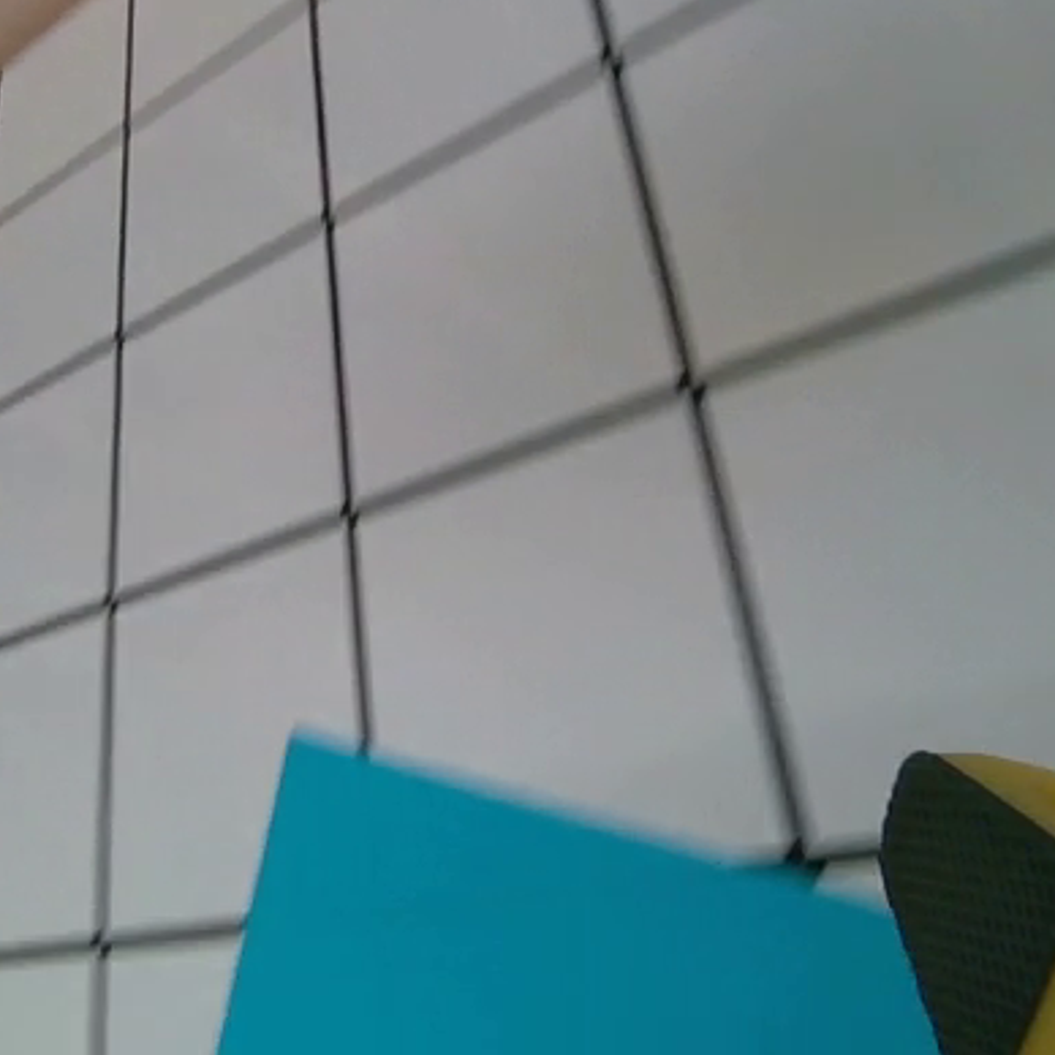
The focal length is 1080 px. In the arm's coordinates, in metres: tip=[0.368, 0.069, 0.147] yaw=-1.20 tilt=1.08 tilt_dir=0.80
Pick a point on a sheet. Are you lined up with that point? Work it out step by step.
Sheet: pixel (564, 953)
Going straight down, the gripper lands at: (879, 878)
Error right in the image ≈ -0.065 m
Error up in the image ≈ -0.010 m
Image right, in the arm's axes = (cos(yaw), sin(yaw)) = (cos(-1.20), sin(-1.20)) = (0.362, -0.932)
Image up, in the arm's axes = (-sin(yaw), cos(yaw)) = (0.932, 0.362)
Move = error right × image right + error up × image up = -0.065 × (0.362, -0.932) + (-0.010) × (0.932, 0.362) = (-0.033, 0.057) m
New position = tip + move = (0.368, 0.069) + (-0.033, 0.057) = (0.335, 0.126) m
Length of the move = √((-0.033)² + 0.057²) = 0.066 m
Lined up (within 0.02 m)? 0.066 ≥ 0.02, so no
